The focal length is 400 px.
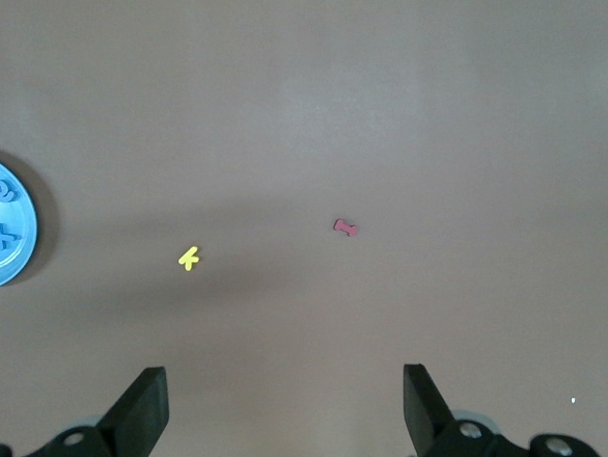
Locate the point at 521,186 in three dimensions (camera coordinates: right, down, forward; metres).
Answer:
(0.333, -0.064, 0.604)

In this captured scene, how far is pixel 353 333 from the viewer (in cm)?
63.0

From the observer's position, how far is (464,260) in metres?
0.620

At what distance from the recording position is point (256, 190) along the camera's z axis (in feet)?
1.903

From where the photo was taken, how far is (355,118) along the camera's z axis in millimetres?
571

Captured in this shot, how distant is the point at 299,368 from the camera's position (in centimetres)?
63.5

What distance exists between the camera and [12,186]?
554mm

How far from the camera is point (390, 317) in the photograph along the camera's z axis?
2.064ft

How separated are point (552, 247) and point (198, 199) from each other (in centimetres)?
55.3

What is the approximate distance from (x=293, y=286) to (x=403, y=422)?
30.3cm

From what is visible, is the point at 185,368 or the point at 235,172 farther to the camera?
the point at 185,368

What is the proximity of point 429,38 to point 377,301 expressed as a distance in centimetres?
39.1

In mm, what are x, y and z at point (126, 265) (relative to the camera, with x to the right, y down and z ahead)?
(-258, 54, 588)

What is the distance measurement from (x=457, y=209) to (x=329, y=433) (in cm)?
41.7

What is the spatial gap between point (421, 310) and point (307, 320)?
18.1cm

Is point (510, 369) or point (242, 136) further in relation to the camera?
point (510, 369)

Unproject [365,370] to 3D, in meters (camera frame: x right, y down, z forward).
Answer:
(0.099, 0.227, 0.643)

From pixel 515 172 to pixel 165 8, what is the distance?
1.803 feet

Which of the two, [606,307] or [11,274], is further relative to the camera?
[606,307]

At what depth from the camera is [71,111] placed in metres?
0.545

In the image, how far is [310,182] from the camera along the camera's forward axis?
1.912 feet
